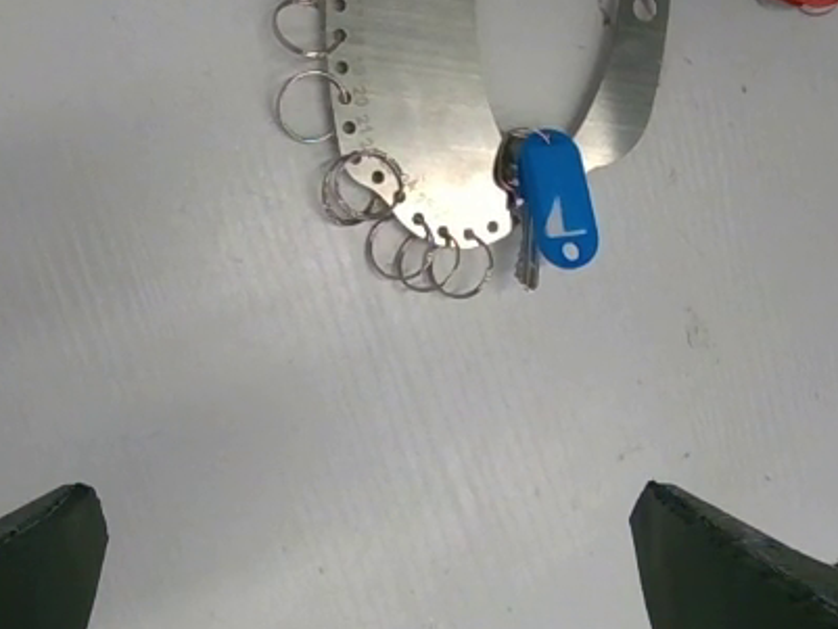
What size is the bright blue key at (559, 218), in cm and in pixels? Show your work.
Actual size ≈ 4.7 cm
Edges: (542, 130), (569, 267)
Size in pixels = √((569 − 542)² + (267 − 130)²) = 140 px
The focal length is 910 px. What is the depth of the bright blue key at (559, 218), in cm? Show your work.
Depth = focal length × actual size / size in pixels = 910 × 4.7 / 140 = 30.6 cm
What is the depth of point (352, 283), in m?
0.308
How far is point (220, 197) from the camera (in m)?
0.295
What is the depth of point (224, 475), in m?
0.309
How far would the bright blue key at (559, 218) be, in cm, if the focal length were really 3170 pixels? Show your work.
Depth = focal length × actual size / size in pixels = 3170 × 4.7 / 140 = 106.4 cm
